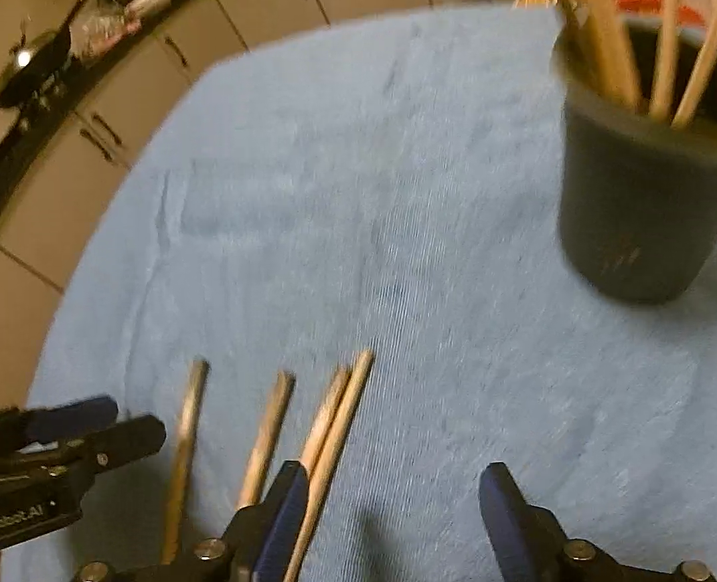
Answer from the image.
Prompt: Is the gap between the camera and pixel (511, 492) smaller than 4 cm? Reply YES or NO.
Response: NO

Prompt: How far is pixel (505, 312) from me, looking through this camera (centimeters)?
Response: 17.0 cm

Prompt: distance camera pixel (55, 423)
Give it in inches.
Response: 6.7 in

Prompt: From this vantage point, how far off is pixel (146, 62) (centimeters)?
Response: 97.1 cm

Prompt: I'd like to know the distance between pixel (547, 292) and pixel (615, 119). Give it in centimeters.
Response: 9.4 cm

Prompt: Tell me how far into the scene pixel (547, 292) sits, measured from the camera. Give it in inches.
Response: 6.6 in

